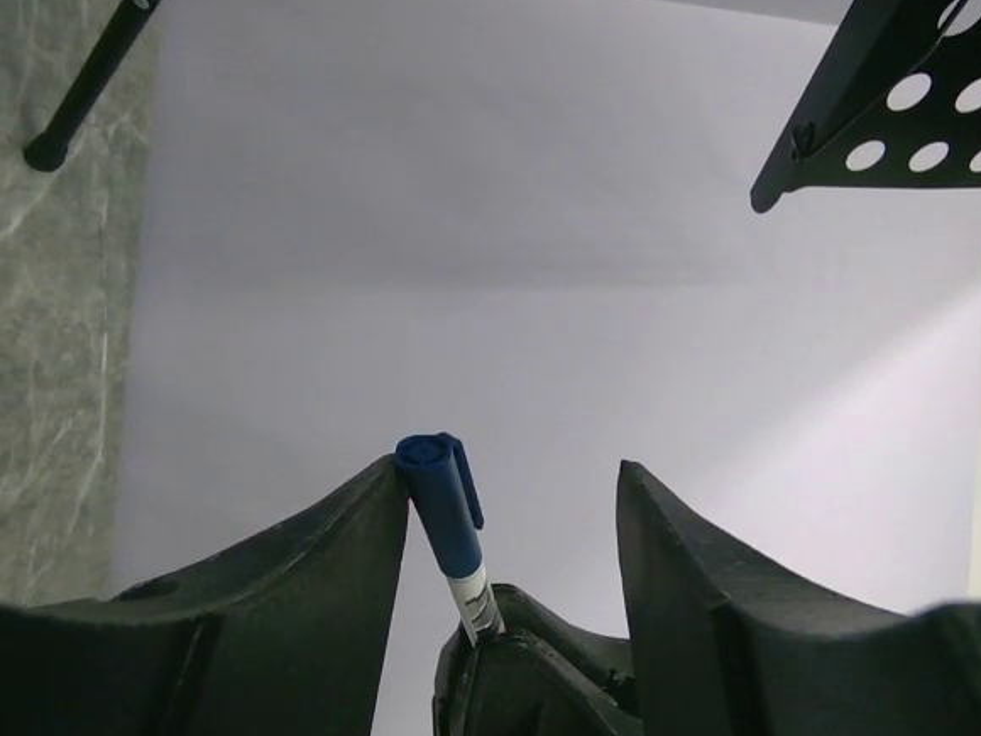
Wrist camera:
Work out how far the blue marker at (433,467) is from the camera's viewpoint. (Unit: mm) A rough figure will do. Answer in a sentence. Looking through the camera, the blue marker at (433,467) is about 136 mm away.
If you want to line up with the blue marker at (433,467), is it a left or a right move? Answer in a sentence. Relative to the gripper, the blue marker at (433,467) is on the left.
